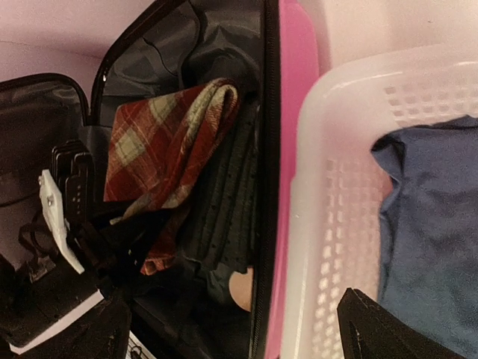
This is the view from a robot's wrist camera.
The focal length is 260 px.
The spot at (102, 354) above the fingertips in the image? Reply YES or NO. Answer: NO.
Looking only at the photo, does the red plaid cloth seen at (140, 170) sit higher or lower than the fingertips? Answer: The red plaid cloth seen at (140, 170) is higher in the photo.
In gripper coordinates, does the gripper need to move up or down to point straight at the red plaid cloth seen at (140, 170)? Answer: The gripper should go down.
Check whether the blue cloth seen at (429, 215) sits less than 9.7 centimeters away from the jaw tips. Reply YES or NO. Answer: NO.
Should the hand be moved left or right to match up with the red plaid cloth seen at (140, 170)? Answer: The answer is left.
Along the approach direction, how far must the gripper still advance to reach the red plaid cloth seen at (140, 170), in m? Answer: Roughly 0.250 meters ahead of the tips.
